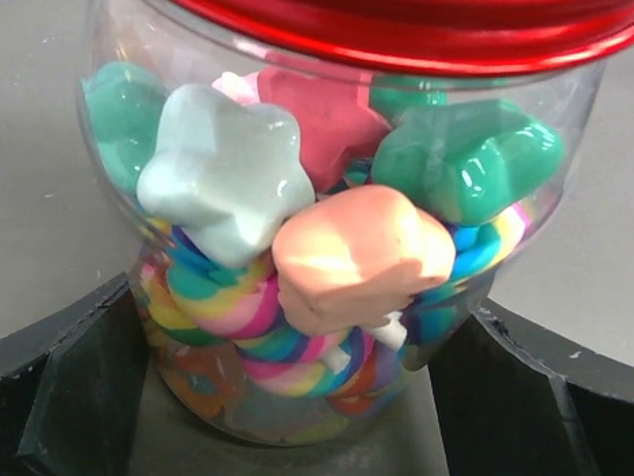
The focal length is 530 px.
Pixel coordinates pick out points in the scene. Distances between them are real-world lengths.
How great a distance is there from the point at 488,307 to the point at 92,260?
11.1 cm

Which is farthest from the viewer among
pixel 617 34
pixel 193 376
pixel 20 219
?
pixel 20 219

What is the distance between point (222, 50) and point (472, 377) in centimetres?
8.0

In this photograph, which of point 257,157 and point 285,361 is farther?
point 285,361

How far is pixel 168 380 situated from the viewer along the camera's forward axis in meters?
0.125

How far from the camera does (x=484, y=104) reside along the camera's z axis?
0.064m

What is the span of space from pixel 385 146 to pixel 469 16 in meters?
0.018

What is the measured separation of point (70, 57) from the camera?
199 millimetres

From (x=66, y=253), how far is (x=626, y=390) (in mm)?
143

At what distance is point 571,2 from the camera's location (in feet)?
0.167

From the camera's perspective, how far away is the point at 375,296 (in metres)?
0.063

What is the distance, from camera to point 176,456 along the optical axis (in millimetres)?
130

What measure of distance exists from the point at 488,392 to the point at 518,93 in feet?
0.187

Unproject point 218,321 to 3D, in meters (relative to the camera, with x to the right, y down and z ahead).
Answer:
(-0.014, 0.012, 0.075)

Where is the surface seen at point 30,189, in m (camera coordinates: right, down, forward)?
(-0.093, -0.015, 0.164)

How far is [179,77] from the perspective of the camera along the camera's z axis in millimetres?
64

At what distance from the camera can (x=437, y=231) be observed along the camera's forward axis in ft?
0.214

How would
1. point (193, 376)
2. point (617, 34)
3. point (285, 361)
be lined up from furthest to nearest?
point (193, 376) → point (285, 361) → point (617, 34)

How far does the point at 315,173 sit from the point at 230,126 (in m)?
0.012

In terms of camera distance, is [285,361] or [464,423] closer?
[285,361]

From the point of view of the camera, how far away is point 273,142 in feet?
0.200

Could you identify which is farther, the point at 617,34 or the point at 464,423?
the point at 464,423

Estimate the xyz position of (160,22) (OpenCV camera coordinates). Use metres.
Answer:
(-0.019, -0.027, 0.063)
